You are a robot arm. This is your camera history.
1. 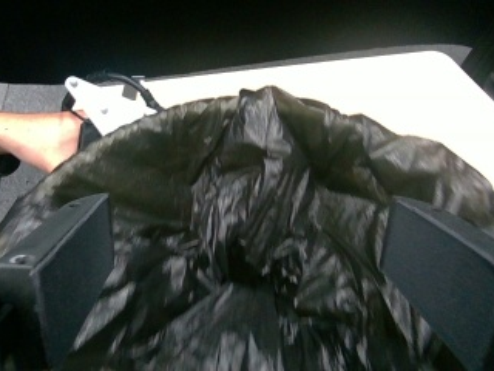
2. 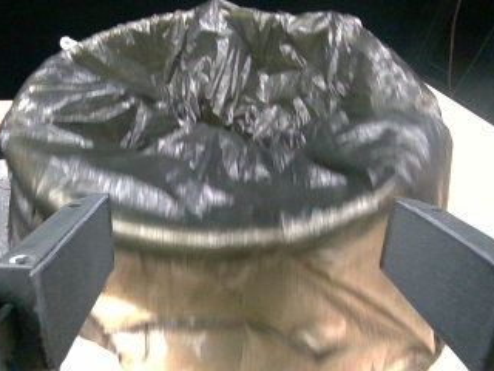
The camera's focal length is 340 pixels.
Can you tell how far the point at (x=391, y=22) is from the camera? 1.442 meters.
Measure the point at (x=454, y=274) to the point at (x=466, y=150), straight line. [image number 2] 0.451 meters.
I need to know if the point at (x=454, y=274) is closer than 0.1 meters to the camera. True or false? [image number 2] True.
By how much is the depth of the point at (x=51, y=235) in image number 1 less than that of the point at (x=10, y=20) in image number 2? 0.884 meters.
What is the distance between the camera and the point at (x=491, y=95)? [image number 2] 1.468 meters.
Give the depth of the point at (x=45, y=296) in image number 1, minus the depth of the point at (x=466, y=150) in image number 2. -0.396 meters.
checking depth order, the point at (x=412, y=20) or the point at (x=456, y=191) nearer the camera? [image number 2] The point at (x=456, y=191).
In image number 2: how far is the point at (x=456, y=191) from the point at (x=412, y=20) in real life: 1.377 meters.
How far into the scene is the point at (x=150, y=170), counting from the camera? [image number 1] 0.183 meters.
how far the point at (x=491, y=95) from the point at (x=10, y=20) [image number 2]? 1.799 meters.
